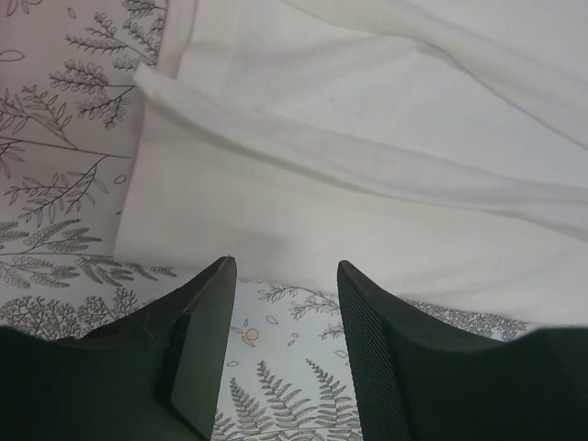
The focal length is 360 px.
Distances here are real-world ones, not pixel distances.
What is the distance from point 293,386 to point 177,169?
0.15m

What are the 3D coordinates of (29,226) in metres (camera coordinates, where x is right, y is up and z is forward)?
(-0.127, -0.001, 0.176)

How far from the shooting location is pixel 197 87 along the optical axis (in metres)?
0.18

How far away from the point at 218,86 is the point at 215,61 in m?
0.01

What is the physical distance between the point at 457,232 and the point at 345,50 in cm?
12.8

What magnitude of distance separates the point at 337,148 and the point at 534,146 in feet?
0.42

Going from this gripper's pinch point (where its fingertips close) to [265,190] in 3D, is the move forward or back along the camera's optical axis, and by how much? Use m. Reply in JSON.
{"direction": "forward", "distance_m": 0.046}

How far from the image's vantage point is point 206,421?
10.2 cm

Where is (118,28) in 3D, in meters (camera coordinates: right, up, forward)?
(-0.078, 0.091, 0.166)

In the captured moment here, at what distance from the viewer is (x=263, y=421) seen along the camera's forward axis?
22.4 cm

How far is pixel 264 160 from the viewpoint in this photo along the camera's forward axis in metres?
0.19

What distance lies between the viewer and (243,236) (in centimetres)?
19.8

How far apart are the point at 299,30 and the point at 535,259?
0.21 meters

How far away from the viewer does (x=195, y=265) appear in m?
0.20

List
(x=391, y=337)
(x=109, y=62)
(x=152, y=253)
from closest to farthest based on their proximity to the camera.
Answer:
1. (x=391, y=337)
2. (x=109, y=62)
3. (x=152, y=253)

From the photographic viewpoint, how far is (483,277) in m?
0.23

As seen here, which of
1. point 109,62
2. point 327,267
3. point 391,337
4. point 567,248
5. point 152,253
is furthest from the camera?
point 567,248

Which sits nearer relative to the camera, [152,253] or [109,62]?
[109,62]

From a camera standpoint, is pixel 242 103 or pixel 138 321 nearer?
pixel 138 321

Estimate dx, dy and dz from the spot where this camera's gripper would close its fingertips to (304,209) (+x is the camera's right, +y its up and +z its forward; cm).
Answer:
(1.1, 2.6, 5.2)

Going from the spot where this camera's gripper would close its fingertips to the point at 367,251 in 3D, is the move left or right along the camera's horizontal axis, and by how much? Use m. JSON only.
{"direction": "right", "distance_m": 0.049}

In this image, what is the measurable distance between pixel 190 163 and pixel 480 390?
16.7 centimetres

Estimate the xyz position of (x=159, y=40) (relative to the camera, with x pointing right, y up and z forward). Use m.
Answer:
(-0.061, 0.088, 0.171)

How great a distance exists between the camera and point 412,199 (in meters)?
0.21

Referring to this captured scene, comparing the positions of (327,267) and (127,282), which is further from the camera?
(327,267)

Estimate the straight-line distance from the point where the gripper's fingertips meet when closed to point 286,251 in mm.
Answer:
55

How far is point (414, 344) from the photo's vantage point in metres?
0.06
